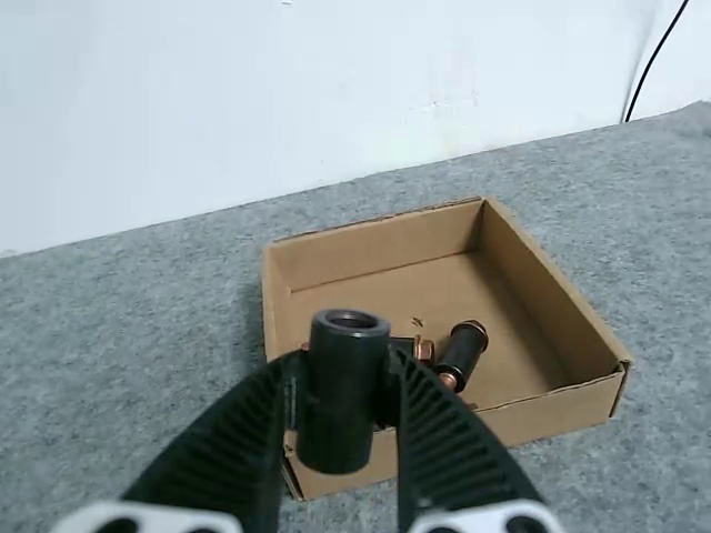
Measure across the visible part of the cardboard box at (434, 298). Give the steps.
Physical size ≈ 20.5 cm
Opposite edges: (276, 242), (628, 368)
Size in the image = √((628 - 276)² + (368 - 242)²) = 374 px
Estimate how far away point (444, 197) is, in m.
0.426
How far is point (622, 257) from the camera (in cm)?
33.3
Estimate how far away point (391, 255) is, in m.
0.338
